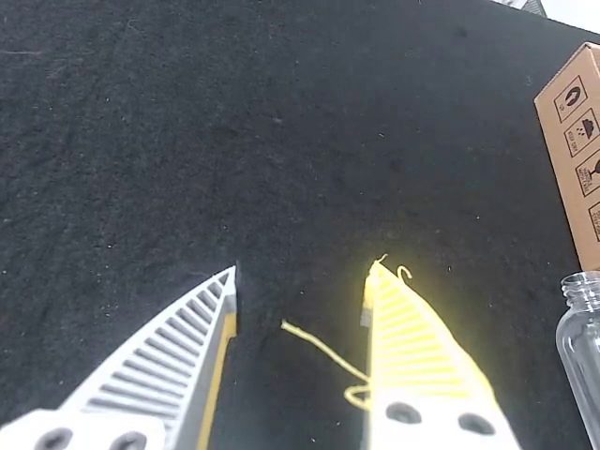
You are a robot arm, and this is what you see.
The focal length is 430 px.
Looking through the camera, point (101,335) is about 6.7in away.
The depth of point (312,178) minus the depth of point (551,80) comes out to -2.8in.
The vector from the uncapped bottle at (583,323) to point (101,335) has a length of 8.6in.
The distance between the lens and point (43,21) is 9.8in.
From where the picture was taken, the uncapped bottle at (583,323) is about 8.0in away.
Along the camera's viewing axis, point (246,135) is 9.3in out.
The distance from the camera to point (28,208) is 7.4in.
